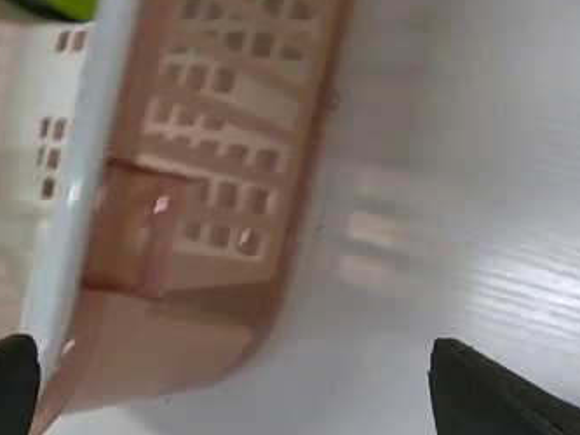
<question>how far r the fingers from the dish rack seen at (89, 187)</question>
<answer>0.102 m</answer>
